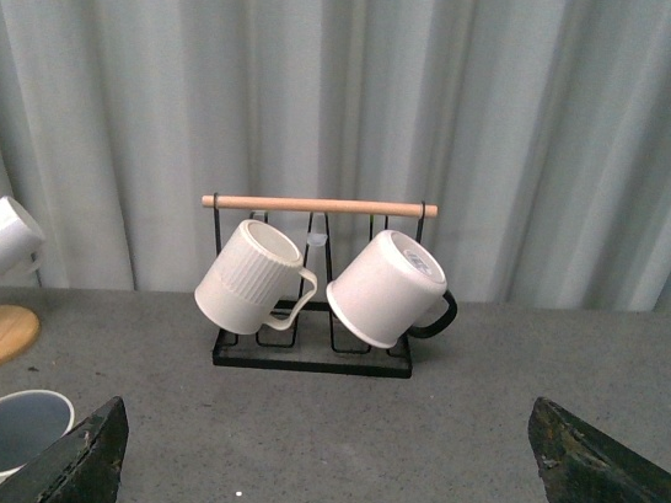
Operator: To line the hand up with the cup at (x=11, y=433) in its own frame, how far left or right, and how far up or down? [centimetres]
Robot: Go 21.6 cm to the left and 20.9 cm down.
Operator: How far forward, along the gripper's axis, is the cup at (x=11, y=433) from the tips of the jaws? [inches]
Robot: I'd say 7.8 in.
